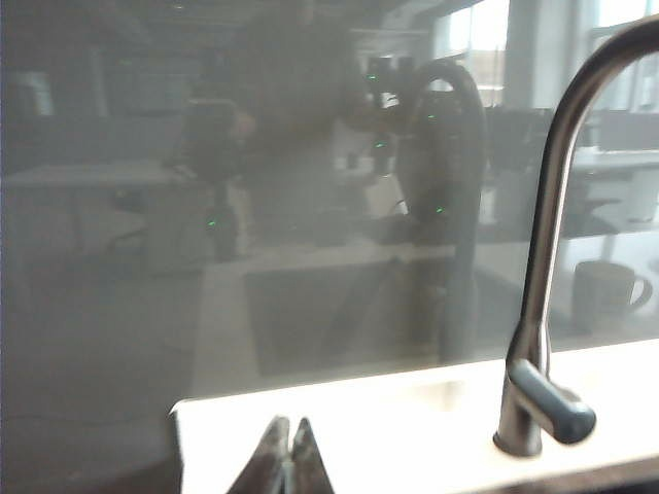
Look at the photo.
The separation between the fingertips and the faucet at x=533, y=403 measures 38.1 centimetres.
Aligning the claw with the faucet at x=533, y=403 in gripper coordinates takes 17.9 centimetres to the right and 24.2 centimetres down.
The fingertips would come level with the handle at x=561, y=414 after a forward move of 20.9 centimetres.
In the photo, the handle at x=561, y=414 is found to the right of the gripper.
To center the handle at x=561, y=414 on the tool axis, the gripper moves 19.1 centimetres to the right and 22.8 centimetres down.
